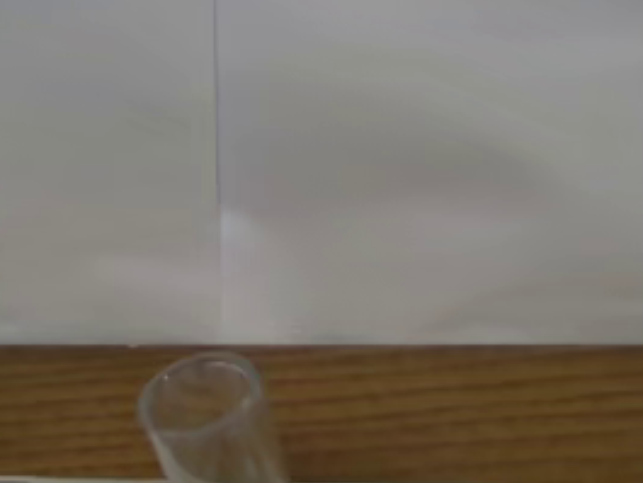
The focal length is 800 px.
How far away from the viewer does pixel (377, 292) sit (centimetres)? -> about 30.0 centimetres
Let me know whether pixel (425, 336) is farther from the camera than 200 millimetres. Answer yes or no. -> yes
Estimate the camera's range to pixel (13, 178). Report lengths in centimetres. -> about 26.4 centimetres
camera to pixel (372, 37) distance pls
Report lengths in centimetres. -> about 24.8 centimetres
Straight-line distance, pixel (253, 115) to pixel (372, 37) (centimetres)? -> about 4.4 centimetres
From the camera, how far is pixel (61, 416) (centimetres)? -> about 27.1 centimetres
